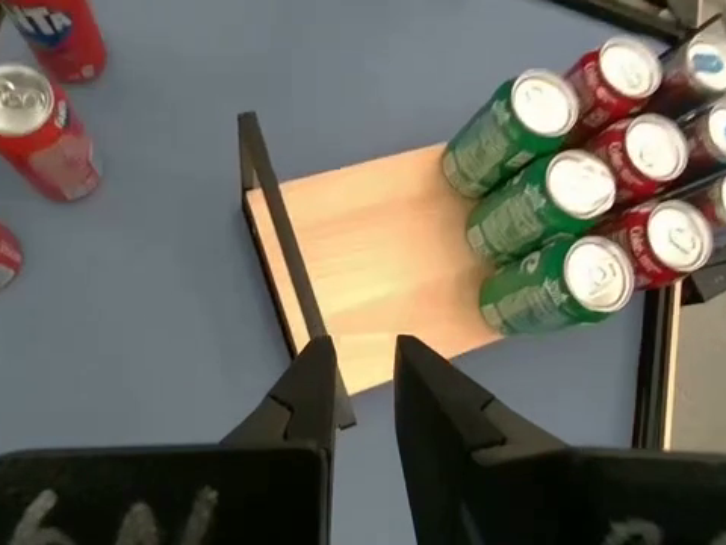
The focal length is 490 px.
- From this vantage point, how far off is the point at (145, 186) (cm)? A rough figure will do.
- 45 centimetres.
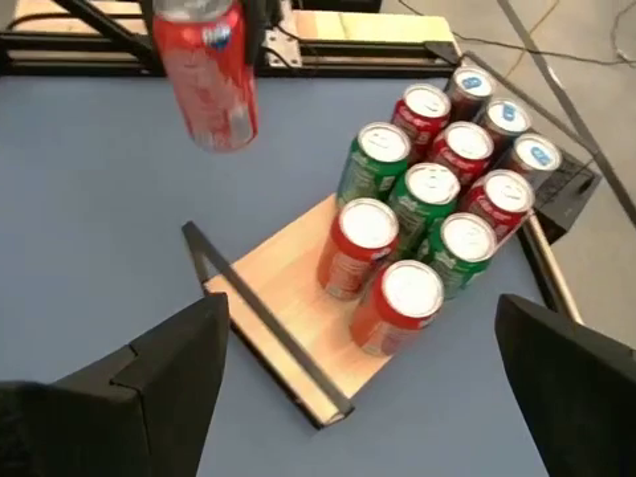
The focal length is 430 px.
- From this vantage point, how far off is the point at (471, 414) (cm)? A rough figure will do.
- 49 centimetres.
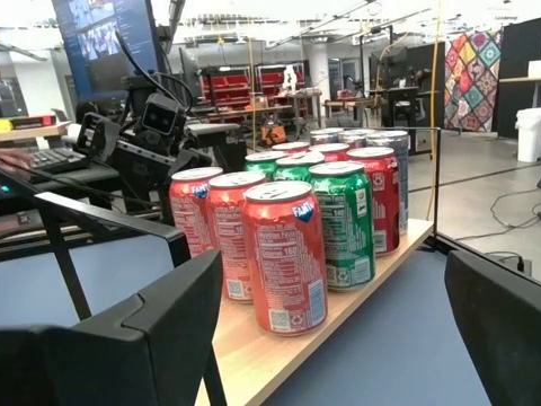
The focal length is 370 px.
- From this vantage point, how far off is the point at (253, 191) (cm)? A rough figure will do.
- 31 centimetres.
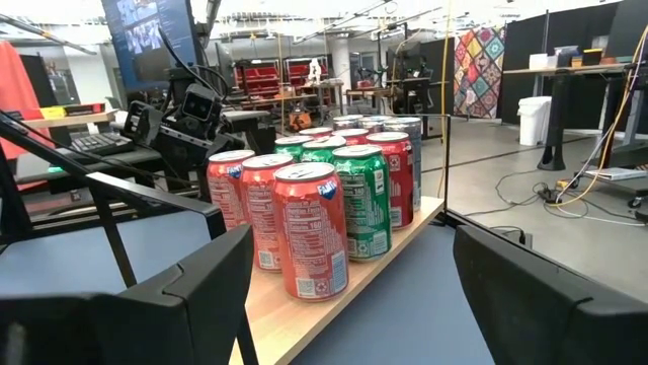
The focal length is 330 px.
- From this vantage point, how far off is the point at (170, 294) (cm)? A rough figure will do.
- 6 centimetres.
